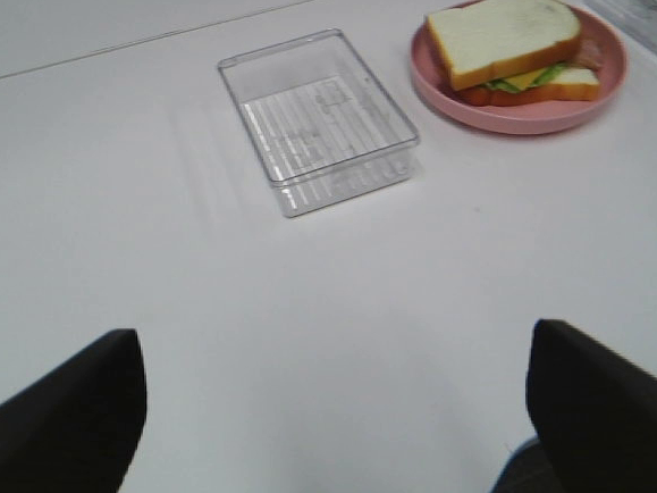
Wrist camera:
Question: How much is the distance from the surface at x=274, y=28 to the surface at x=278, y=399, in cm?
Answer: 46.3 cm

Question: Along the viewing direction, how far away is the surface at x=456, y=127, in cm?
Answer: 53.1 cm

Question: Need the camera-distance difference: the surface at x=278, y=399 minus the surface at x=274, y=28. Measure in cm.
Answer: -28.5 cm

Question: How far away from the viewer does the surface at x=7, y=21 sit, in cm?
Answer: 72.1 cm

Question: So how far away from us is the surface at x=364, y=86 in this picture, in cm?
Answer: 53.5 cm

